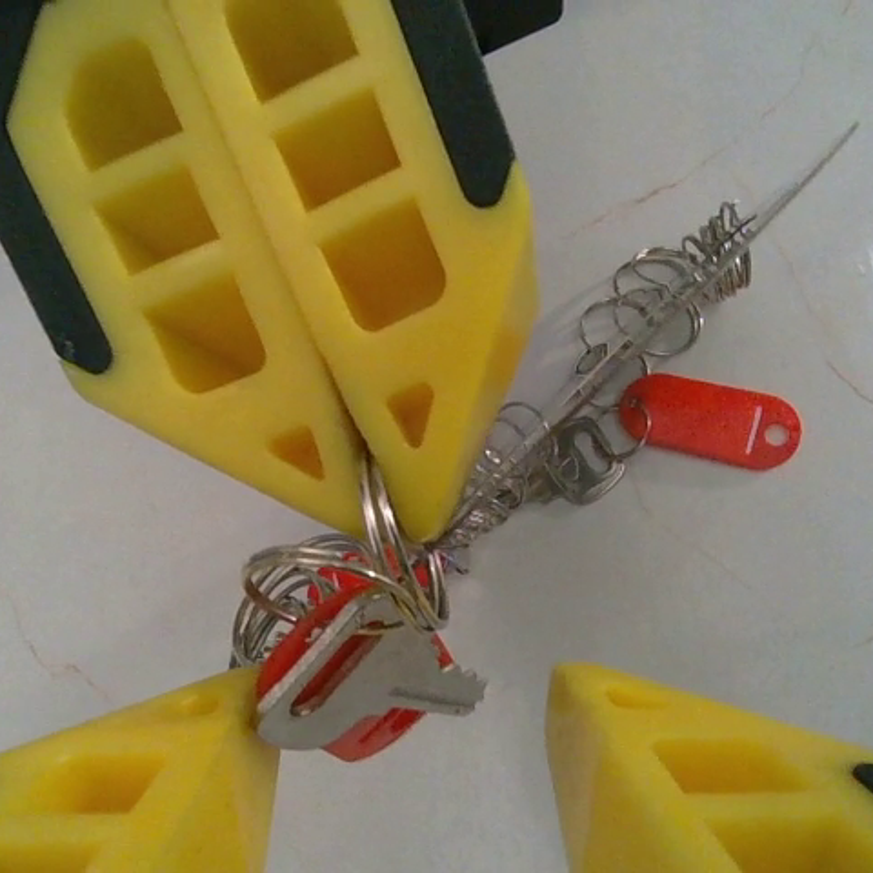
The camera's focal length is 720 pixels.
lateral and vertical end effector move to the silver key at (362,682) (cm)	0.6 left and 0.9 up
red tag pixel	(710,419)
